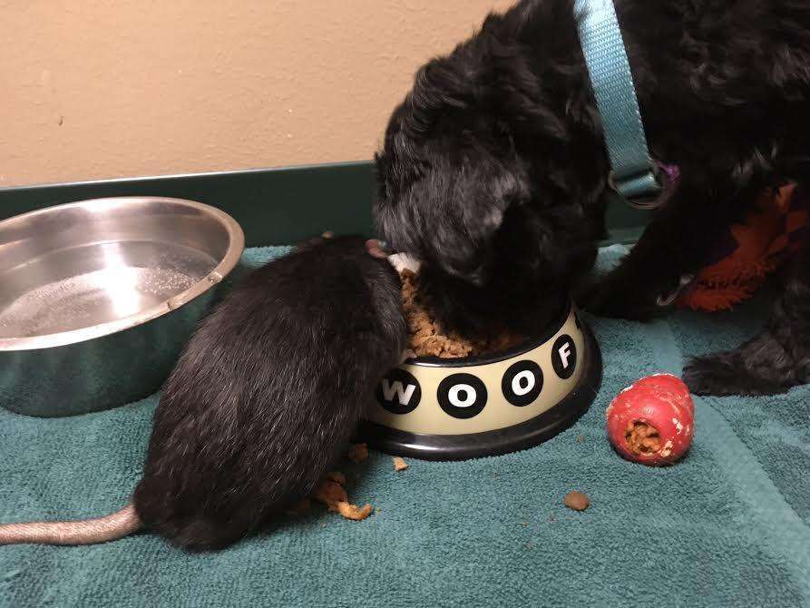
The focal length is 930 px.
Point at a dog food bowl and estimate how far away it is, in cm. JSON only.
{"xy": [488, 397], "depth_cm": 59.3}
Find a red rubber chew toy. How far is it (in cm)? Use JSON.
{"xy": [652, 420], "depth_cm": 57.5}
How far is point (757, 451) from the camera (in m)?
0.608
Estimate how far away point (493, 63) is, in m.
0.524
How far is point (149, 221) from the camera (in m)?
0.794
